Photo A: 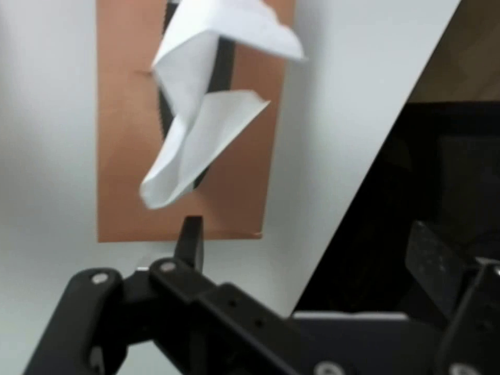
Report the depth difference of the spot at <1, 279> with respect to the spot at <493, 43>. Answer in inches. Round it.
-35 inches
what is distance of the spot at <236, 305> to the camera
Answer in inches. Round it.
4 inches
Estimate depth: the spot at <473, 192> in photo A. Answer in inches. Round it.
20 inches
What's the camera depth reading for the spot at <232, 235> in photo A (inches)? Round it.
11 inches
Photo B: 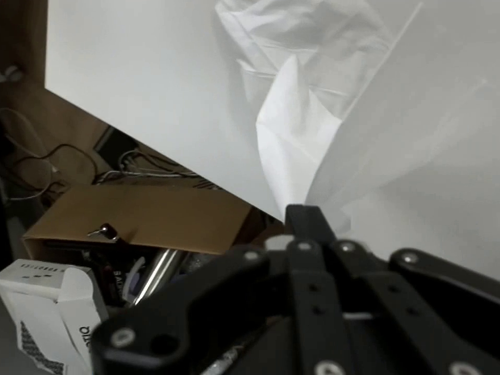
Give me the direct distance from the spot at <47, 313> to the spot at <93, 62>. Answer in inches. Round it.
36 inches
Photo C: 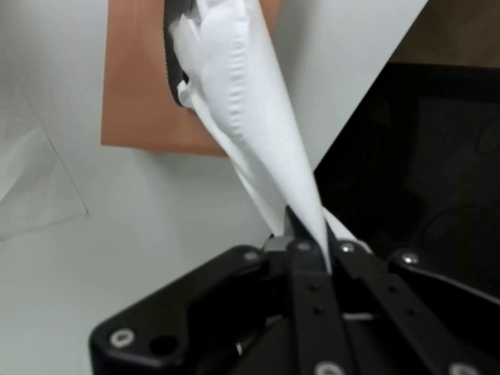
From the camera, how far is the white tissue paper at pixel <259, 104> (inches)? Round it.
6 inches
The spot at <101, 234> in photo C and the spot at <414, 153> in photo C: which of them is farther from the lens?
the spot at <414, 153> in photo C
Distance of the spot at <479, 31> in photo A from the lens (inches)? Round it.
48 inches
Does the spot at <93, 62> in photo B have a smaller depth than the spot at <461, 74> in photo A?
yes
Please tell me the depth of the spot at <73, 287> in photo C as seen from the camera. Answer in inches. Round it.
19 inches
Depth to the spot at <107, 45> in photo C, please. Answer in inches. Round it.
10 inches
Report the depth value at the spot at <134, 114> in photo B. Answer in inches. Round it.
22 inches
